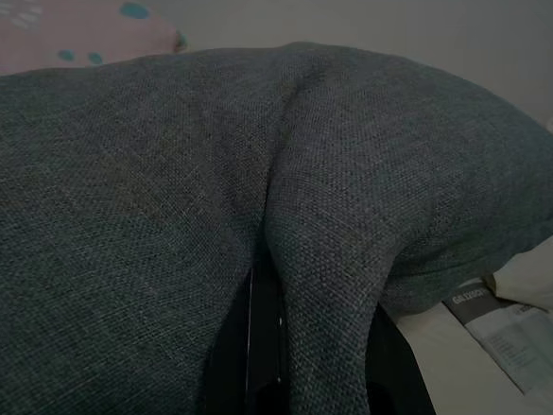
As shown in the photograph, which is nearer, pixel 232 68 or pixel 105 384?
pixel 105 384

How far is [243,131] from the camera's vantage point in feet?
0.39

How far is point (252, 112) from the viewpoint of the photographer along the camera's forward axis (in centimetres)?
12.3

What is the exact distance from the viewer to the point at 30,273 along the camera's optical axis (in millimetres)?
73

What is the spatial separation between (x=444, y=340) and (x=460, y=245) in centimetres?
26.6

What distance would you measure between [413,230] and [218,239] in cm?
4.8

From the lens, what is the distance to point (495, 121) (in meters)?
0.13

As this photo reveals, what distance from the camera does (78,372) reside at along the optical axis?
67 millimetres

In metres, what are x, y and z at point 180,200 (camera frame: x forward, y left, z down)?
(0.097, 0.025, -0.002)

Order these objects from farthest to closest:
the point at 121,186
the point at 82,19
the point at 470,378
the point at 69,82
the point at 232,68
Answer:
the point at 82,19, the point at 470,378, the point at 232,68, the point at 69,82, the point at 121,186

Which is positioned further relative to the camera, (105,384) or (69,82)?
(69,82)

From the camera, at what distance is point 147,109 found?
0.11 meters

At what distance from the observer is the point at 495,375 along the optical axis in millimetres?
326

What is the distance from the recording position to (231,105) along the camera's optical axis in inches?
4.92

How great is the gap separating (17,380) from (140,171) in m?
0.05

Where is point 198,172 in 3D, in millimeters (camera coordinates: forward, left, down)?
(106, 22, -10)

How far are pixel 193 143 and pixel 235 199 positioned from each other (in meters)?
0.02

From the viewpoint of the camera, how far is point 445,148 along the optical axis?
0.358 feet

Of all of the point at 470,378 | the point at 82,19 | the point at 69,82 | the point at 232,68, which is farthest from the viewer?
the point at 82,19

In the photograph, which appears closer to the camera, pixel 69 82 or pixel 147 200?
pixel 147 200

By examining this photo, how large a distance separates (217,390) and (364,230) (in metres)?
0.04

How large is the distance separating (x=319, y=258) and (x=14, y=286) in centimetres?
5.9

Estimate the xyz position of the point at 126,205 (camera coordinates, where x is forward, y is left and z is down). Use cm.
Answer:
(8.8, 3.5, 0.0)
